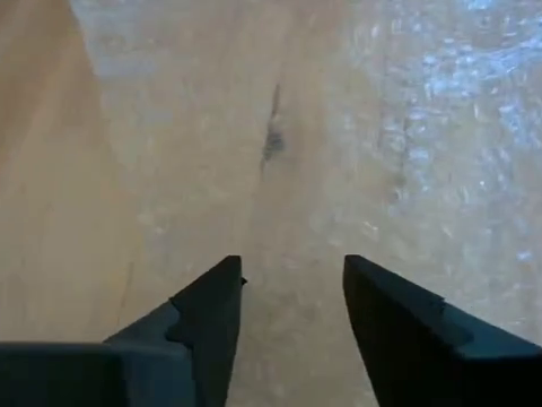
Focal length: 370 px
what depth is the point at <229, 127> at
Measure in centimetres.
It's about 14 cm away.

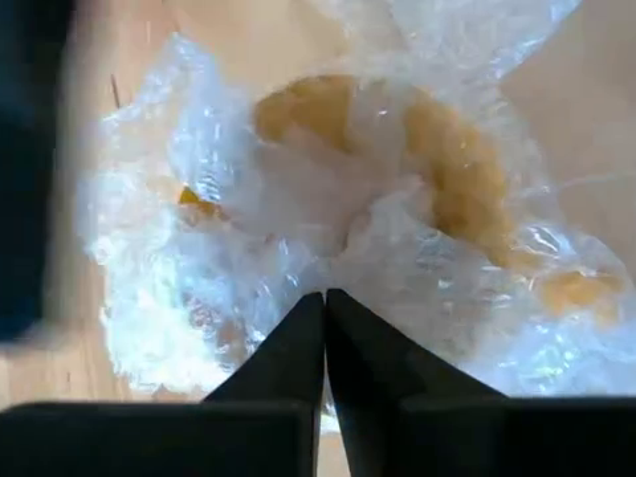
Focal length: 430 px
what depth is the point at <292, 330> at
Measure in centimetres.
It's about 8 cm away.

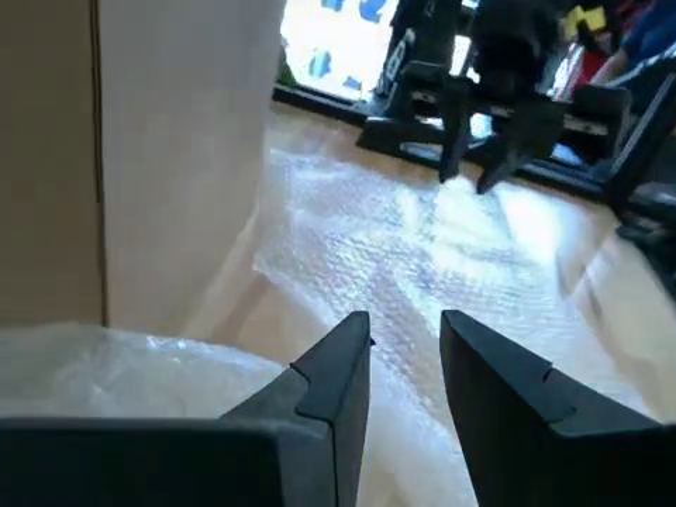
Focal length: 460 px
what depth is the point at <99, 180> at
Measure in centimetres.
It's about 16 cm away.

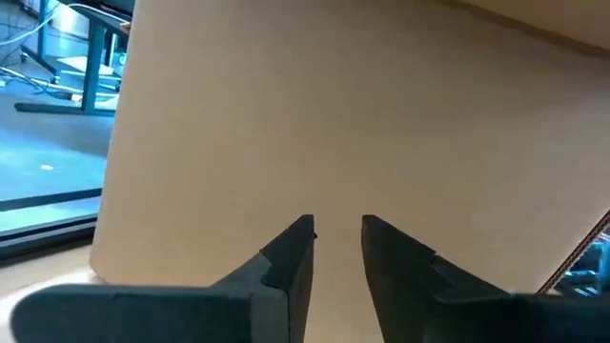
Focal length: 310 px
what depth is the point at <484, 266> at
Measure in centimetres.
It's about 16 cm away.

